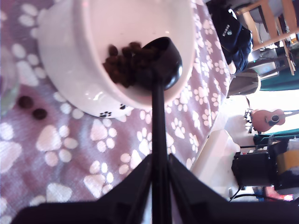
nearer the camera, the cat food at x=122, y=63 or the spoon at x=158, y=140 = the spoon
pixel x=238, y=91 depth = 3.124 m
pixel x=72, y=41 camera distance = 0.148 m
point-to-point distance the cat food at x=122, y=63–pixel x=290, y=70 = 3.400 m
